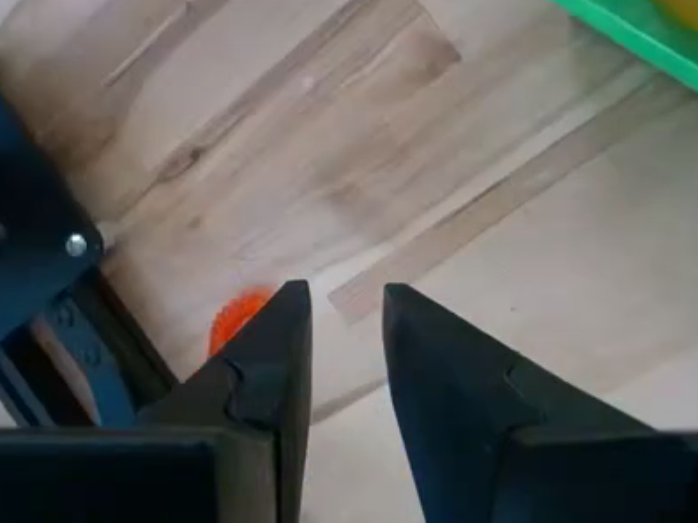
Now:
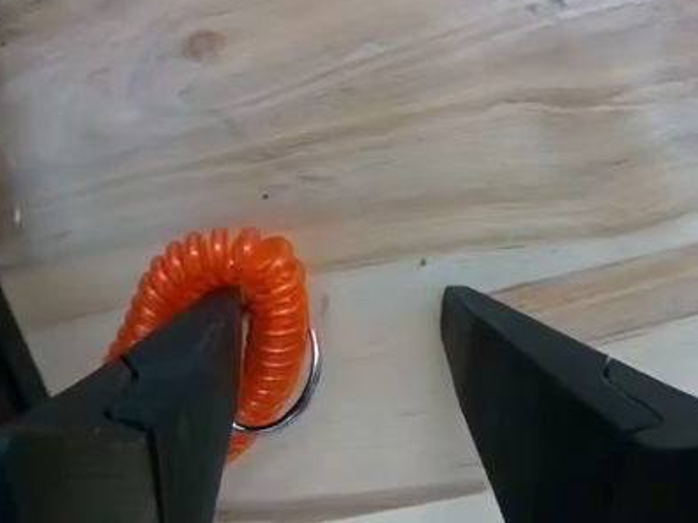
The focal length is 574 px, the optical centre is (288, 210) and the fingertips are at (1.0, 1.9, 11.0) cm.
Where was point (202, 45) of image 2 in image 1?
[195, 222]
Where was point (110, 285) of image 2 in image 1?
[195, 330]
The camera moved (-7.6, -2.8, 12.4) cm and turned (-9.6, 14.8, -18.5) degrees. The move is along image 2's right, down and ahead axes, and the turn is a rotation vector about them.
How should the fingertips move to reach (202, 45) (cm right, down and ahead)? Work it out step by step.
Match in image 1: (195, 222)
Lens distortion: small
Without the rotation = (195, 222) rotated by (9.6, -14.8, 18.5) degrees = (49, 65)
Shift in x = 49 − 202 = -153 px
Pixels from centre = 49 − 288 = -239 px
Depth = (focal length × move right − pixels from centre × move ahead) / shift = (574 × (-7.6) − (-239) × 12.4) / (-153) = (-4362.4 − (-2963.6)) / (-153) = -1398.8 / (-153) = 9.1 cm
Right of the camera = (x − centre x) × depth / focal length = (202 − 288) × 9.1 / 574 = -1.4 cm
Down from the camera = (y − centre y) × depth / focal length = (45 − 210) × 9.1 / 574 = -2.6 cm
Offset = (right, down, depth) − fingertips = (-1.4, -2.6, 9.1) − (1.0, 1.9, 11.0) = (-2.4, -4.5, -1.9) cm
Between the fingers? no
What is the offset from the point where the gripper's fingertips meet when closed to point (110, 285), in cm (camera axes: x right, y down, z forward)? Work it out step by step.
Match in image 1: (195, 330)
Lens distortion: small
Without the rotation = (195, 330) rotated by (9.6, -14.8, 18.5) degrees = (17, 176)
Shift in y = 176 − 285 = -109 px
Pixels from centre = 176 − 210 = -34 px
Depth = (focal length × move down − pixels from centre × move ahead) / shift = (574 × (-2.8) − (-34) × 12.4) / (-109) = (-1607.2 − (-421.6)) / (-109) = -1185.6 / (-109) = 10.9 cm
Right of the camera = (x − centre x) × depth / focal length = (110 − 288) × 10.9 / 574 = -3.4 cm
Down from the camera = (y − centre y) × depth / focal length = (285 − 210) × 10.9 / 574 = 1.4 cm
Offset = (right, down, depth) − fingertips = (-3.4, 1.4, 10.9) − (1.0, 1.9, 11.0) = (-4.4, -0.5, -0.1) cm
Between the fingers? maybe
